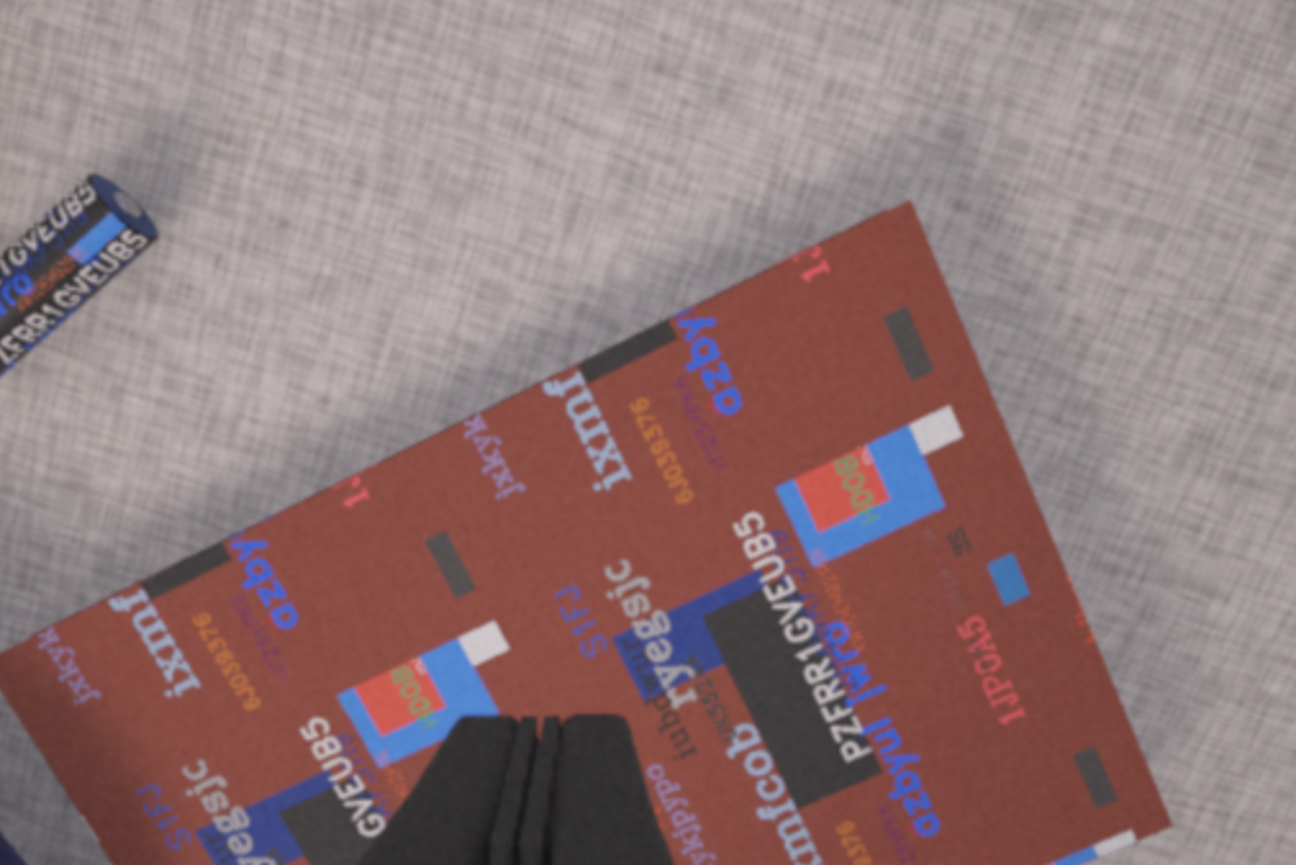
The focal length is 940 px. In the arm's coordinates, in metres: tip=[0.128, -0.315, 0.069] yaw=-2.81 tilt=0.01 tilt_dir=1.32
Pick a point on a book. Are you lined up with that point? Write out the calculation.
Book: pixel (665, 578)
Going straight down, the gripper lands at: (578, 585)
Gap right in the picture ≈ 0.020 m
Gap up in the picture ≈ 0.002 m
Picture right, in the arm's axes = (cos(yaw), sin(yaw)) = (cos(-2.81), sin(-2.81)) = (-0.946, -0.326)
Picture up, in the arm's axes = (-sin(yaw), cos(yaw)) = (0.326, -0.946)
Move = gap right × picture right + gap up × picture up = 0.020 × (-0.946, -0.326) + 0.002 × (0.326, -0.946) = (-0.018, -0.008) m
Goal = tip + move = (0.128, -0.315) + (-0.018, -0.008) = (0.110, -0.323) m
Distance to move = √((-0.018)² + (-0.008)²) = 0.01970 m
Lined up (within 0.02 m)? 0.01970 < 0.02, so yes
